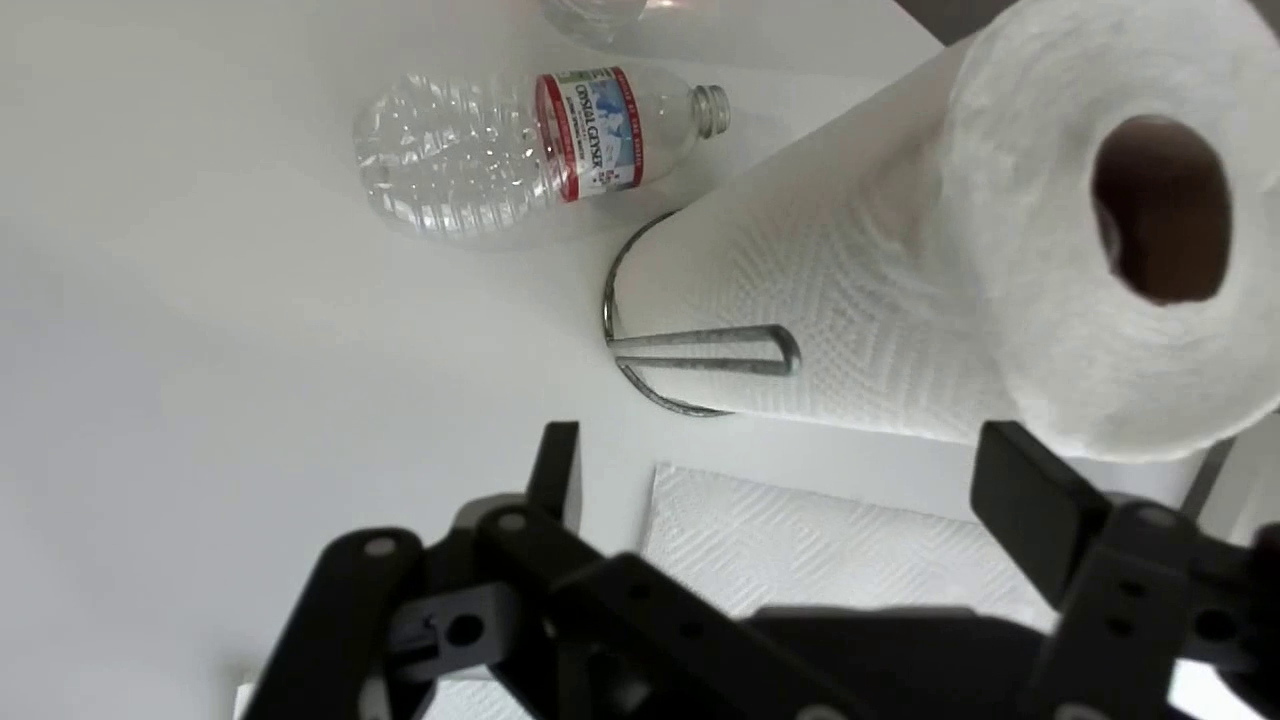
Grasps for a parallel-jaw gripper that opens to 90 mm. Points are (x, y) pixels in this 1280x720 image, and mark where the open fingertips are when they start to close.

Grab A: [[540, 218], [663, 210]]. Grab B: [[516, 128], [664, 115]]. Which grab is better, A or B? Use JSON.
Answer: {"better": "B", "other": "misses"}

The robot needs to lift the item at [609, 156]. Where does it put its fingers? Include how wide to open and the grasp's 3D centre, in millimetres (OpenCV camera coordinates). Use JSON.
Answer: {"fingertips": [[523, 131], [658, 115]], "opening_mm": 80, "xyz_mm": [-30, -138, 420]}

